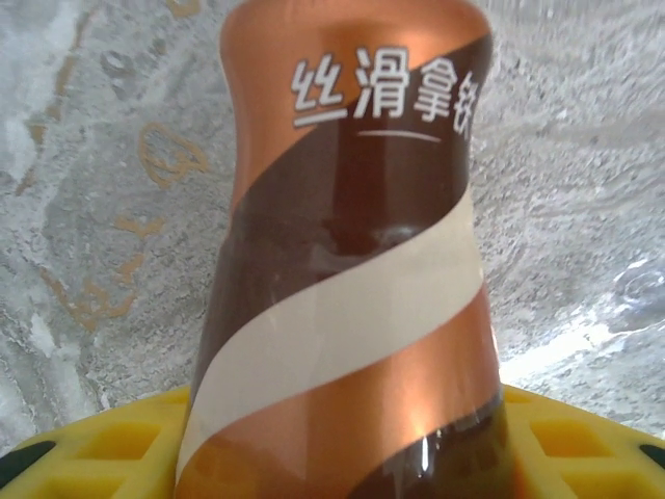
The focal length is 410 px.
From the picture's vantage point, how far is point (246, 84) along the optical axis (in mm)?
67

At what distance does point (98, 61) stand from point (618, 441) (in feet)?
0.410

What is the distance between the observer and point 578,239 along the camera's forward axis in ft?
0.325

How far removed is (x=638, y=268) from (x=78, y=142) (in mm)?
140

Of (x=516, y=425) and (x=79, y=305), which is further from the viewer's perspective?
(x=79, y=305)

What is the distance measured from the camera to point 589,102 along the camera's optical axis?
0.091 metres

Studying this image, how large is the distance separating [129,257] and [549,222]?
10.4cm

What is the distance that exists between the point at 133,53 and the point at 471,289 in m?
0.087

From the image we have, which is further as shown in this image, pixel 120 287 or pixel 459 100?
pixel 120 287

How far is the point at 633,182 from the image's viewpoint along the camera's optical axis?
9.5 centimetres

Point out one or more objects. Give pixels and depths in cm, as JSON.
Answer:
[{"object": "brown-and-copper-labelled plastic bottle", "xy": [348, 292], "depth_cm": 5.7}]

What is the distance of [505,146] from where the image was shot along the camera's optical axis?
9.4cm

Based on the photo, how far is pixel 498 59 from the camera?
0.293 feet

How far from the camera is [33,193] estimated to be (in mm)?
99

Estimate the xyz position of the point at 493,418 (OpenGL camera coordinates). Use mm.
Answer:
(24, -26, -63)

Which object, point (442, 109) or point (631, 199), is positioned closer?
point (442, 109)

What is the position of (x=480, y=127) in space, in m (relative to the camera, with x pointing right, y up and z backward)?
(0.033, 0.028, -0.093)

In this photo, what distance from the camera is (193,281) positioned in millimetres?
104
